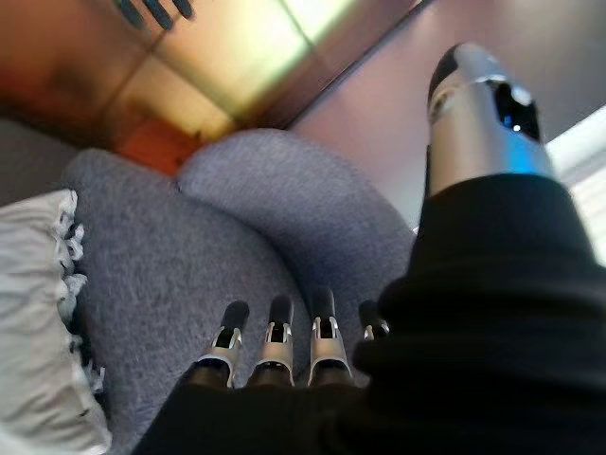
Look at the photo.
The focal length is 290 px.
point x=500, y=34 camera distance (cm) = 102.7
closer: point x=129, y=338 or point x=69, y=85 = point x=129, y=338
farther of point x=54, y=160 and point x=215, y=107 = point x=215, y=107
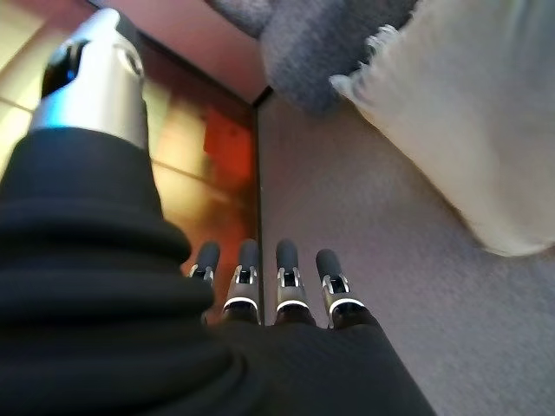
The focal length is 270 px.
point x=156, y=35 camera distance (cm) = 118.8
closer: point x=212, y=182 or point x=337, y=206 = point x=337, y=206
farther of point x=447, y=306 and point x=406, y=215 = point x=406, y=215
